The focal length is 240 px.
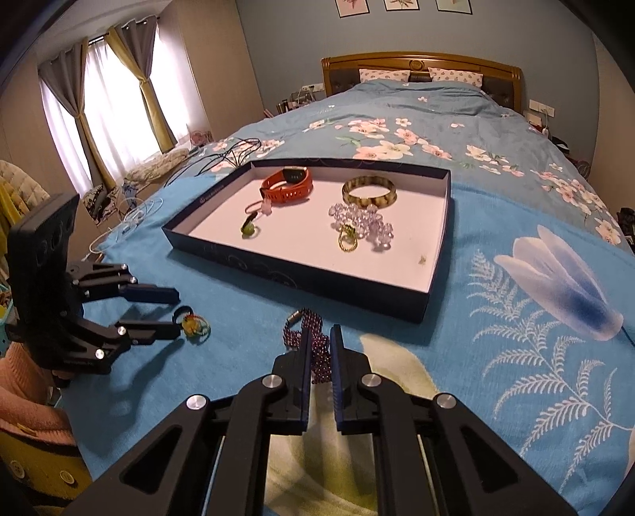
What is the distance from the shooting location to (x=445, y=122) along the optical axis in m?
0.779

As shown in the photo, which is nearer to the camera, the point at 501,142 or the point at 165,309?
the point at 165,309

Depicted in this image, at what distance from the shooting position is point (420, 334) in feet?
0.466

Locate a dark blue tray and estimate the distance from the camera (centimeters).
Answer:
(301, 273), 16.8 centimeters

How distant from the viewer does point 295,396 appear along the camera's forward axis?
0.075 m

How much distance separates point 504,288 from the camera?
148mm

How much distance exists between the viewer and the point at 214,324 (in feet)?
0.586

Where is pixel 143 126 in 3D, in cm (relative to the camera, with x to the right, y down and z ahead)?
(-177.2, -151.1, 164.1)

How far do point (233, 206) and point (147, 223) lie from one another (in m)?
0.190

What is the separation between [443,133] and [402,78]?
4.197 feet

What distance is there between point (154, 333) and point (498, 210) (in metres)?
0.347

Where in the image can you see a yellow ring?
[195, 324]

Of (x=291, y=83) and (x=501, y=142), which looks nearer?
(x=501, y=142)

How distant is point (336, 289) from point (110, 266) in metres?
0.227

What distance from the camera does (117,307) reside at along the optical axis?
0.216 m

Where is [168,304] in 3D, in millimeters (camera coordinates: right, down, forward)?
(-145, 29, 203)

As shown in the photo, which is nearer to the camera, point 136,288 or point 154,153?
point 136,288

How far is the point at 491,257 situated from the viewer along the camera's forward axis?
0.169 metres

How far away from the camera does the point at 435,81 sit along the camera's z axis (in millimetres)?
1255

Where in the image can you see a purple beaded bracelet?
(313, 341)
